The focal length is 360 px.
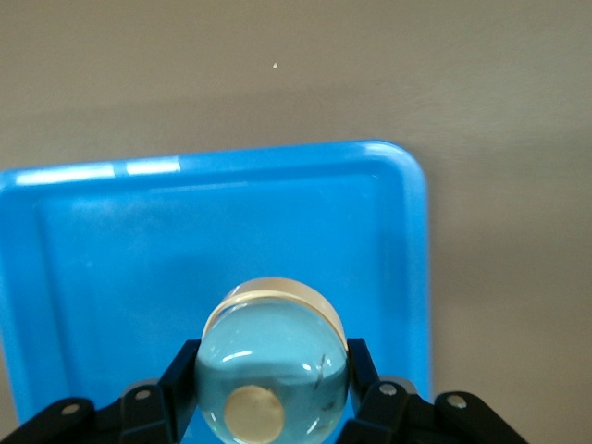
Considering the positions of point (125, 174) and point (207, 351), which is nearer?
point (207, 351)

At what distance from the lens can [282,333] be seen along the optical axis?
0.123 metres

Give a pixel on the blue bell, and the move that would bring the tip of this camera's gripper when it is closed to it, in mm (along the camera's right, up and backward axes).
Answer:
[272,365], offset (2, 12, 45)

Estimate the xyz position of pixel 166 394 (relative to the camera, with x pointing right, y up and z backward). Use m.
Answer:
(-0.043, -0.056, -0.116)

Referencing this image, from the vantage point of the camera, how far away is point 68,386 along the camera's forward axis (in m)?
0.309

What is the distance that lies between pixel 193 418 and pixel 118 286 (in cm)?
13.3

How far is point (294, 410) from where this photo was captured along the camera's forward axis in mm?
117

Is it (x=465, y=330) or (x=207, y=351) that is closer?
(x=207, y=351)

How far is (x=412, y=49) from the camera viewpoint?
0.257 meters

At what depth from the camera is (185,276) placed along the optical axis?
29.3cm

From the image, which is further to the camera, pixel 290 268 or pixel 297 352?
pixel 290 268

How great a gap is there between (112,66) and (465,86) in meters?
0.266

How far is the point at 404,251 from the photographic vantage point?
0.254 m

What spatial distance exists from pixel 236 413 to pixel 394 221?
187 mm

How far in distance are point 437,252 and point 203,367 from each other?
0.210 m

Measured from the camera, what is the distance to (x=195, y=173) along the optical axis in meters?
0.249

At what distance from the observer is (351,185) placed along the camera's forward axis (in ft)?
0.892

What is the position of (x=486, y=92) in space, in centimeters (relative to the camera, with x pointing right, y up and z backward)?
(13.7, 9.5, -25.8)
